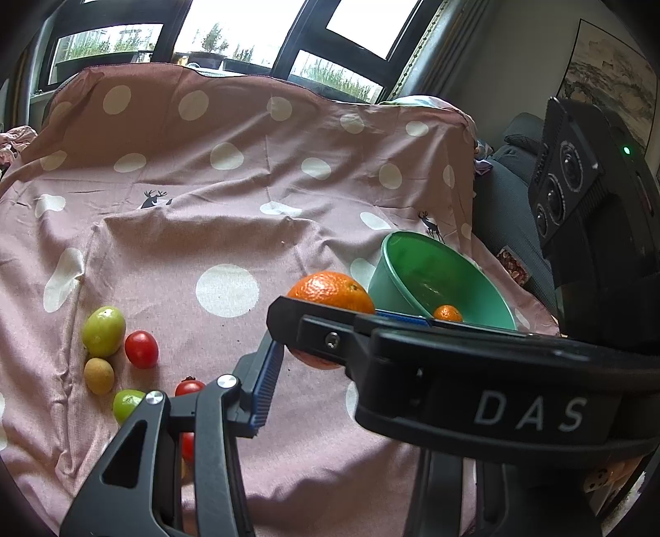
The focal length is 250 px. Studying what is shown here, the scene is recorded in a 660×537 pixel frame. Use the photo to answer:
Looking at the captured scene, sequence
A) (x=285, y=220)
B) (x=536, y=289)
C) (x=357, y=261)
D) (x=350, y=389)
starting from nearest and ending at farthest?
(x=350, y=389), (x=285, y=220), (x=357, y=261), (x=536, y=289)

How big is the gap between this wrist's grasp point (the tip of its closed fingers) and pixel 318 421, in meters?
0.098

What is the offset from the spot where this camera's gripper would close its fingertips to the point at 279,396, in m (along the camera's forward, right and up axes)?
(0.053, -0.042, -0.067)

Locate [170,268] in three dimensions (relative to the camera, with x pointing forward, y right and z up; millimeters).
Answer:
(231, -170, 2)

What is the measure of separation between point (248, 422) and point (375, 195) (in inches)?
22.93

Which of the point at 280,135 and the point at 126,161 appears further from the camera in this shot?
the point at 280,135

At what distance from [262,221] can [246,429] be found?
0.901 ft

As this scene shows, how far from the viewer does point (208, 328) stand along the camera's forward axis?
0.205m

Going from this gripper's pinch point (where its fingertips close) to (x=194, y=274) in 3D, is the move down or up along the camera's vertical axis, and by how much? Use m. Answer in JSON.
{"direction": "up", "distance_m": 0.031}

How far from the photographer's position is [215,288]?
0.240 metres

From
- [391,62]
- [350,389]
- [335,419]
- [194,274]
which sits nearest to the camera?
[335,419]

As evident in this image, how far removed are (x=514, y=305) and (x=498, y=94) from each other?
1161 mm

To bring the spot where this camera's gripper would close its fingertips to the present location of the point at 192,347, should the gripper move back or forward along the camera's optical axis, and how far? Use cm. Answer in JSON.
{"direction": "forward", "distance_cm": 5.4}

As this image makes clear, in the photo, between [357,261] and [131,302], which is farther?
[357,261]

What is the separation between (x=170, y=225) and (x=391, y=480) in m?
0.321

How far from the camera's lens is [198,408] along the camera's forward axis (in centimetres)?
6.2

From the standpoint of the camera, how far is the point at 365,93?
1.257m

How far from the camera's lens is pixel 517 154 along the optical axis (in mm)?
785

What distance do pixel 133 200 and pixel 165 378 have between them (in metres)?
0.272

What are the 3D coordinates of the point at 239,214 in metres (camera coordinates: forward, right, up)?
(0.299, -0.114, 0.070)

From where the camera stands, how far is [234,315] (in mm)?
227

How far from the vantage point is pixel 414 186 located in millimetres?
612

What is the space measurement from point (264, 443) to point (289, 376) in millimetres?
64

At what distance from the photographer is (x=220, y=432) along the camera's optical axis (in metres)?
0.053

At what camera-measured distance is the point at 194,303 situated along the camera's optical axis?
0.217 m

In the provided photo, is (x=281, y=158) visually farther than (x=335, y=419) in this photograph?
Yes

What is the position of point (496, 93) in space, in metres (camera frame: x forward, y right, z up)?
(0.892, 0.894, 0.959)
